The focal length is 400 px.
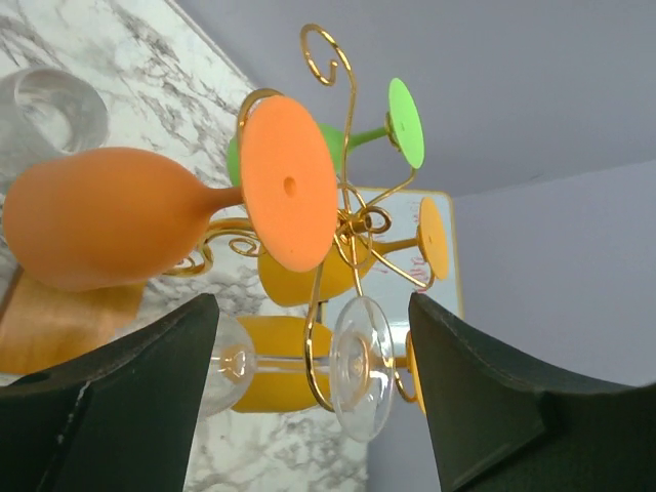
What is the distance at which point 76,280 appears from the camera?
0.22 m

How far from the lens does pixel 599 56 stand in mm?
611

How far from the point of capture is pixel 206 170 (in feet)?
1.95

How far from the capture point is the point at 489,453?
0.08 metres

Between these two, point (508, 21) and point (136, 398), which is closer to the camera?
point (136, 398)

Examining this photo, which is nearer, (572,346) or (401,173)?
(572,346)

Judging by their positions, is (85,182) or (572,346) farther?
(572,346)

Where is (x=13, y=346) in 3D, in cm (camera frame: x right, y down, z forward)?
(-27.5, 8.3, 34.4)

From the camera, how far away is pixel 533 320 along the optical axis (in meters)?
0.85

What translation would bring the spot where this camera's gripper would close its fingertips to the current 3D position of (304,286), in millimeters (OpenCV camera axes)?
(-18, 15, 233)

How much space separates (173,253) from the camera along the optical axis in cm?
20.2

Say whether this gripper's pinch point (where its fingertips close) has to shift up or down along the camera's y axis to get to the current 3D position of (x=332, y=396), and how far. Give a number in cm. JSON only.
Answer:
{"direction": "down", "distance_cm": 4.6}

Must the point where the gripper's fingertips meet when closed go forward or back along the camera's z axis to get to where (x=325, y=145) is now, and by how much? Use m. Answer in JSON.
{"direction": "forward", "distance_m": 0.047}

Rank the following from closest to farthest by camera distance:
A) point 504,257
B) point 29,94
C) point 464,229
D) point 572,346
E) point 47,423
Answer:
1. point 47,423
2. point 29,94
3. point 572,346
4. point 504,257
5. point 464,229

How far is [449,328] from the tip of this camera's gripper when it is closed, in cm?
5.7

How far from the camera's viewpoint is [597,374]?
0.76 m

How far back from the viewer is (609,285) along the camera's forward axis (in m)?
0.80

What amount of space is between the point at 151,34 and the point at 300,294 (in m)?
0.43

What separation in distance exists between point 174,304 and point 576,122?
2.530 ft

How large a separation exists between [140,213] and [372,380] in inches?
5.50

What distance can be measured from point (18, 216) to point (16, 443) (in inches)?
8.38

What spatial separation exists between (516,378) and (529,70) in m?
0.72

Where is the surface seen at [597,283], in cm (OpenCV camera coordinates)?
(54.1, 6.6, 81.1)

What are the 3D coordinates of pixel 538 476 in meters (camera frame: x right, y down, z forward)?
(0.033, 0.036, 0.063)

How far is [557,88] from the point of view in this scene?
0.68m

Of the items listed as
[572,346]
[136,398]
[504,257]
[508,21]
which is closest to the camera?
[136,398]

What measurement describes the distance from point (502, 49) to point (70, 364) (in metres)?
0.71
